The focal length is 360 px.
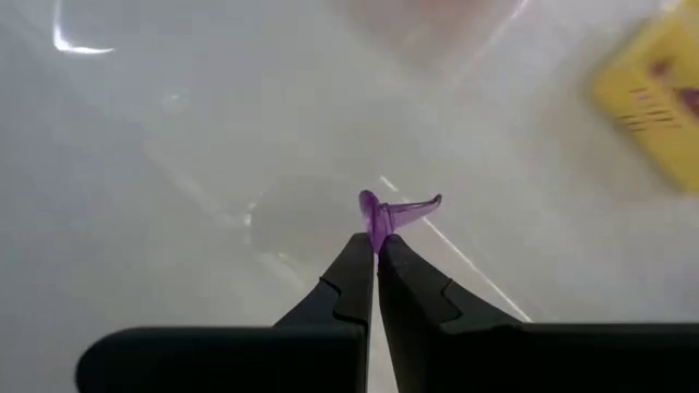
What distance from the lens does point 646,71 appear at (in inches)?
8.87

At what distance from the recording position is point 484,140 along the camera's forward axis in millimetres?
270

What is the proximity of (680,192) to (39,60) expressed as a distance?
492mm

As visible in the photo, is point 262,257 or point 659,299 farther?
point 659,299

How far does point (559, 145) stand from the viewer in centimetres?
27.6

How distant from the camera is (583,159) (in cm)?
27.8

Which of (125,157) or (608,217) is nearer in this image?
(125,157)

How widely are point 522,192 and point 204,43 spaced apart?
259 mm

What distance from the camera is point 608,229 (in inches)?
11.02

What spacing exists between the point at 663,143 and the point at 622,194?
4.5 centimetres

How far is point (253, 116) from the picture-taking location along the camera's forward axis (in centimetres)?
25.4

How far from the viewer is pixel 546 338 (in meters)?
0.036

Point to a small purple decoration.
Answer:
[384, 214]

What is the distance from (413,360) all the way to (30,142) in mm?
294

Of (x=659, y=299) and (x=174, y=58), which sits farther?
(x=659, y=299)

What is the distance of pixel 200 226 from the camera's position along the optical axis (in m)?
0.250

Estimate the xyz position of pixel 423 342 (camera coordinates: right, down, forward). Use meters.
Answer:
(0.014, 0.027, 0.066)

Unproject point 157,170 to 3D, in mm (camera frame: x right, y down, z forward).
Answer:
(-133, -17, 248)
